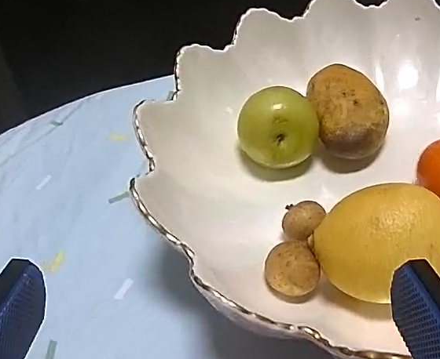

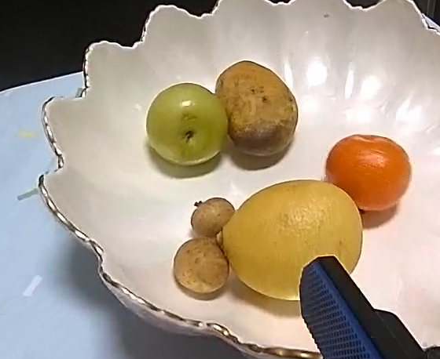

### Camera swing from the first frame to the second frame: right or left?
Right.

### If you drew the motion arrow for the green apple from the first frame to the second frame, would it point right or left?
Left.

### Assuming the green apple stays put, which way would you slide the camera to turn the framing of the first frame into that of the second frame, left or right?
Right.

